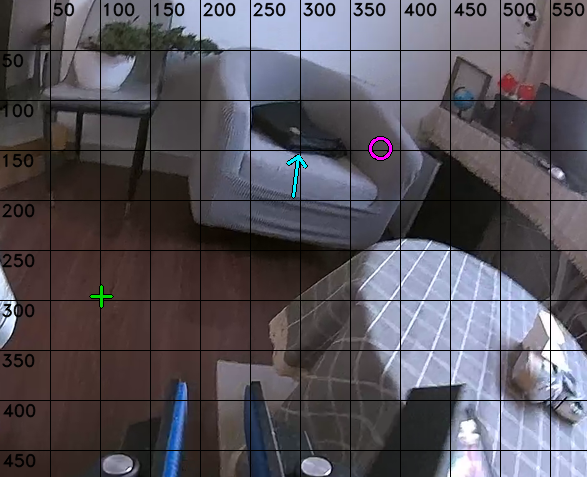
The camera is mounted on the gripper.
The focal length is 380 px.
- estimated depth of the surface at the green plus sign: 92.9 cm.
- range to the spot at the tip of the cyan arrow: 127.2 cm.
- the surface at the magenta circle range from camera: 131.6 cm.
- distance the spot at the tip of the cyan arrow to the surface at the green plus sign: 76.3 cm.
